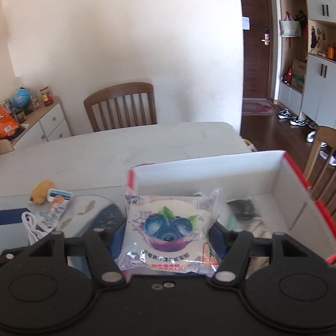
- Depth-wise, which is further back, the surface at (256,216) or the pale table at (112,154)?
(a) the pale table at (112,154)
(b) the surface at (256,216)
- a
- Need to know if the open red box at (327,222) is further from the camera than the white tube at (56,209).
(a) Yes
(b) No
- b
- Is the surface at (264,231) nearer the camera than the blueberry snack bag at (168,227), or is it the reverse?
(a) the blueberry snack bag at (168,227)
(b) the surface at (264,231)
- a
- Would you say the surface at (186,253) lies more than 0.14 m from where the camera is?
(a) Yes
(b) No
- b
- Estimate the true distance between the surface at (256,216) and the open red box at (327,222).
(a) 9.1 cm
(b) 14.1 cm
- b
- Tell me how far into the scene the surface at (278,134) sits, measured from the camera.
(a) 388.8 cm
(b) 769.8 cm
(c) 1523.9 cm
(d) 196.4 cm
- d
